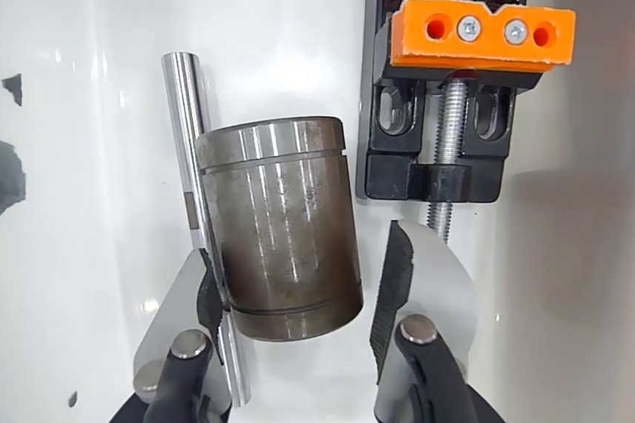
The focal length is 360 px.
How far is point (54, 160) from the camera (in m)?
0.147
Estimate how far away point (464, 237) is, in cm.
16.8
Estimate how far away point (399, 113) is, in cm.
13.7
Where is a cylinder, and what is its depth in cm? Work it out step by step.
Location: (276, 182)
Edge pixels: (267, 121), (295, 339)
Span in the image = √((295 − 267)² + (339 − 121)²) = 220 px
Real span ≈ 7.4 cm
Distance = focal length × real span / span in the image = 360 × 7.4 / 220 = 12.1 cm
